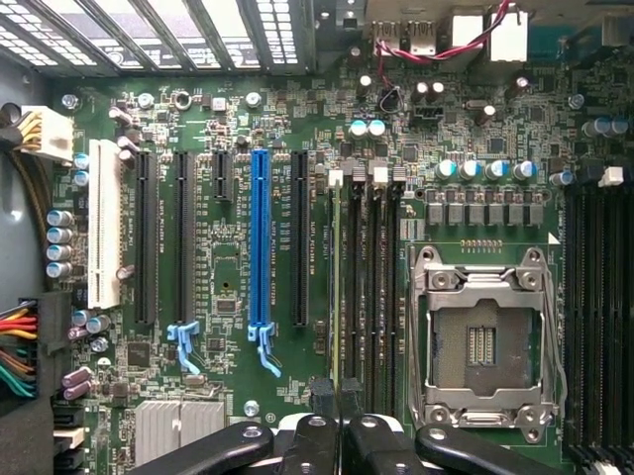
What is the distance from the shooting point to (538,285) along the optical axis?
19.9 centimetres

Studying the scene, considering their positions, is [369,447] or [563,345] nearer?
[369,447]

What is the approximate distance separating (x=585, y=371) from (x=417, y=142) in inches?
5.89

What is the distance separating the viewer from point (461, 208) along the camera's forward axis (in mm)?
201

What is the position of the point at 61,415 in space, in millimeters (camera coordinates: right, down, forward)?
(-134, 92, 204)

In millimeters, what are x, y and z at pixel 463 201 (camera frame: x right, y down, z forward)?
(77, -22, 205)

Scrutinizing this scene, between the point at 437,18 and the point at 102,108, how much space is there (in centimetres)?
18.0

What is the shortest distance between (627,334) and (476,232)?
0.095m

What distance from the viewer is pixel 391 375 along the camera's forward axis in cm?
20.4

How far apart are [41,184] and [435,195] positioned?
208mm

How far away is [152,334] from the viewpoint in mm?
210

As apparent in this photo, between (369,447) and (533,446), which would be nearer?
(369,447)

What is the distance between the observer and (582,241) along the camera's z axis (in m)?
0.203

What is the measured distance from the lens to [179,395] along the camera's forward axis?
20.9 centimetres

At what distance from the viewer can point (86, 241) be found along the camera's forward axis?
8.30 inches

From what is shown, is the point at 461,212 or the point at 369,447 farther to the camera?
the point at 461,212

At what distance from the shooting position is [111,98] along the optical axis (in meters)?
0.210

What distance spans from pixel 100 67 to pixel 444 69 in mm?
180

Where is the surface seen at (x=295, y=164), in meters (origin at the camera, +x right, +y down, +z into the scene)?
(-0.010, -0.040, 0.200)

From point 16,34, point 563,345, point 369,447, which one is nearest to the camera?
point 369,447

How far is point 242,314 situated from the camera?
0.209 meters

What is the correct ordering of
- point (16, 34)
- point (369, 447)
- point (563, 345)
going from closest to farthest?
point (369, 447) < point (16, 34) < point (563, 345)
